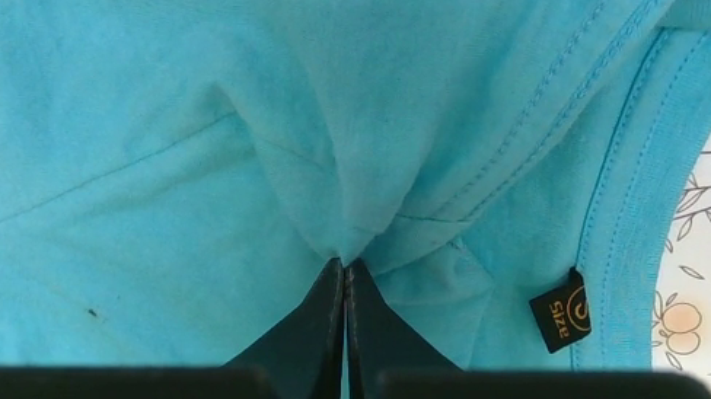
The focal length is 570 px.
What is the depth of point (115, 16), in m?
0.153
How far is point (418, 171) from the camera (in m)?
0.144
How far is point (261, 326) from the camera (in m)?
0.171
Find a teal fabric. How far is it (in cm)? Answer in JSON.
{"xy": [147, 118], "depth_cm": 15.5}
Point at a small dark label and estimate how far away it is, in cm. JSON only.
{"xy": [561, 309], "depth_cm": 15.2}
